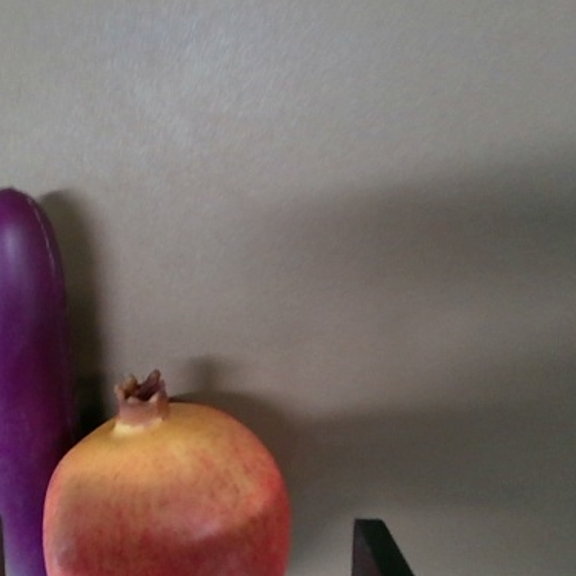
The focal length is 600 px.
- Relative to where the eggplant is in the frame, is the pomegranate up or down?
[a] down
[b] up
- [a]
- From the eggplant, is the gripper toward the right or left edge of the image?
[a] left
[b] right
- [b]
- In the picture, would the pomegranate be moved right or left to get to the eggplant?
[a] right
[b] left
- [b]
